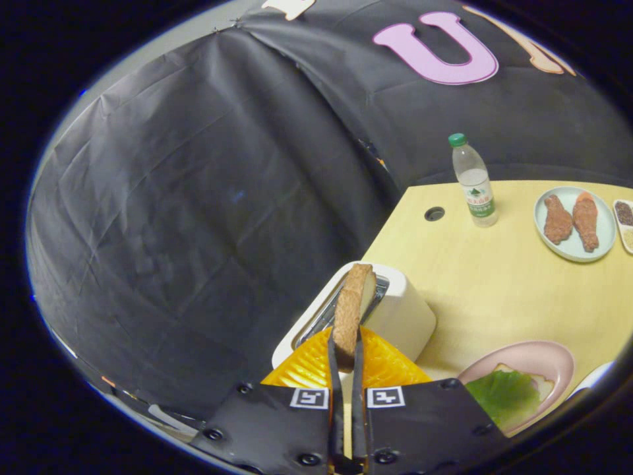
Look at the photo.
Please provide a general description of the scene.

A gripper holds a slice of bread at a white toaster beside a pale wooden table. On the table are a clear bottle with a green cap, a light-coloured plate bearing two brown drumstick-shaped items, and a pink plate with a green leaf. Black sheeting covers the background, with large decorative letters near the top.

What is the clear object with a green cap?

A plastic bottle

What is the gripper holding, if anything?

A slice of bread

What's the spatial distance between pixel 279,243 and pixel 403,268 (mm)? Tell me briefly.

distance from pixel 279,243 to pixel 403,268 is roughly 416 mm

